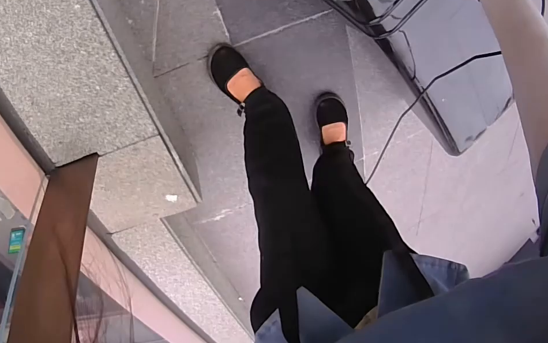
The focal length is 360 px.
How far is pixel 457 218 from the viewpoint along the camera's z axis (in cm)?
174.6

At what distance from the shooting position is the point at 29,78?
51.1cm

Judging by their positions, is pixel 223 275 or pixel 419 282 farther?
pixel 223 275

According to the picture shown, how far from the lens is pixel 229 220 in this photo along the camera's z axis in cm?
115.5

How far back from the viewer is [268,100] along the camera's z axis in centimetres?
79.5

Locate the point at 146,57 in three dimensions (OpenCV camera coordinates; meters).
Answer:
(-0.281, -0.253, 0.724)

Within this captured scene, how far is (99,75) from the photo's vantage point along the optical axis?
1.837ft

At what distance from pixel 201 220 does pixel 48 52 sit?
2.404 ft

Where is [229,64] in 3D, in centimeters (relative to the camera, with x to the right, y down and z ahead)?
(-9.7, -24.0, 76.6)

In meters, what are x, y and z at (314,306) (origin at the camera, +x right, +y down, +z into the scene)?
(0.062, 0.183, 0.459)

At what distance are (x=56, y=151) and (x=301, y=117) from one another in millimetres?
619

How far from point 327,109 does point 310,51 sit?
17.3 centimetres

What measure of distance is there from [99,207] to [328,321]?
1.906 ft

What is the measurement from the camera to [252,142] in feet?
2.411

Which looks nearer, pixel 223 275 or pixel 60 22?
pixel 60 22

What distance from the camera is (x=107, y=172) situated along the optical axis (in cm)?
69.5

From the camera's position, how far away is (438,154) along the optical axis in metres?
1.264

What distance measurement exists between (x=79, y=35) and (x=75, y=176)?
28.1 cm

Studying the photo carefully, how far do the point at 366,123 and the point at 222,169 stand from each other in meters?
0.455

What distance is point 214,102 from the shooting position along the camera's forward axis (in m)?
0.856
